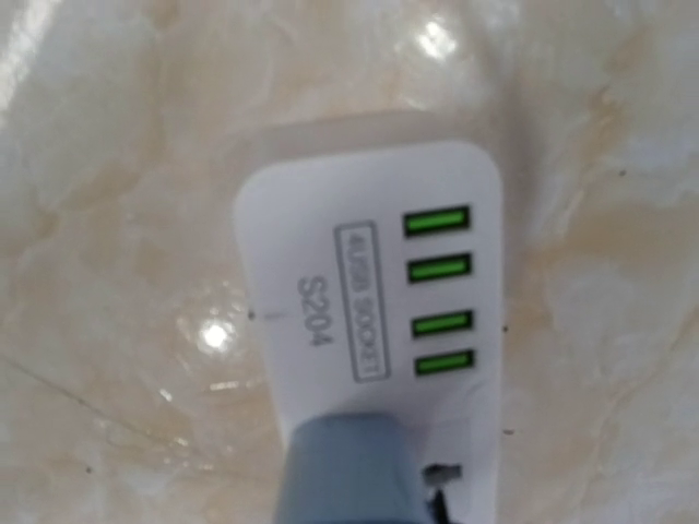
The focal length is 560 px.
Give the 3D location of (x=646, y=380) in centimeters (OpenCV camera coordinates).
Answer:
(8.6, 3.4, 14.5)

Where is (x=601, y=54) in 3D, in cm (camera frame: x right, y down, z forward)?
(5.4, -4.4, 10.7)

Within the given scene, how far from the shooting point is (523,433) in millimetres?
149

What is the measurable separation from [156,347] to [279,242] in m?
0.059

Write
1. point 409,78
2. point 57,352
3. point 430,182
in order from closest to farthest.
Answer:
point 430,182 < point 409,78 < point 57,352

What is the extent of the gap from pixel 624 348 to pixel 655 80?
0.070 m

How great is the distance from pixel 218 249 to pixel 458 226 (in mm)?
55

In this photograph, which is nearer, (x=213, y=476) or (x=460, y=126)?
(x=460, y=126)

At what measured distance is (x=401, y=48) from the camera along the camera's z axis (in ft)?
0.342

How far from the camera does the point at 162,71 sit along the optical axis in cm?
10.3

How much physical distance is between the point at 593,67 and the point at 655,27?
0.017m

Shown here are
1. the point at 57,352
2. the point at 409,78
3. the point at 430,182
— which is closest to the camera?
the point at 430,182

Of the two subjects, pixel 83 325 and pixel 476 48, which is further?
pixel 83 325

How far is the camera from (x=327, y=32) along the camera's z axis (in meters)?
0.102

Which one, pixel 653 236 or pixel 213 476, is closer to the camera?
pixel 653 236

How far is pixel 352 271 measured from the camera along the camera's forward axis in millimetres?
91

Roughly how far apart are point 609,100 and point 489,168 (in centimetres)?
4.7

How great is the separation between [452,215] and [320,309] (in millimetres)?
27

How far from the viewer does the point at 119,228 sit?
11.6 centimetres

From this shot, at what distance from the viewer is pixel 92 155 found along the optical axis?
109mm

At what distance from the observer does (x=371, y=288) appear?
9.3 cm

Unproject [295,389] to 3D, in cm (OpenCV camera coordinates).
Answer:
(-0.9, 2.3, 10.1)

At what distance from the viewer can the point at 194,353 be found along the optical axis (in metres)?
0.131
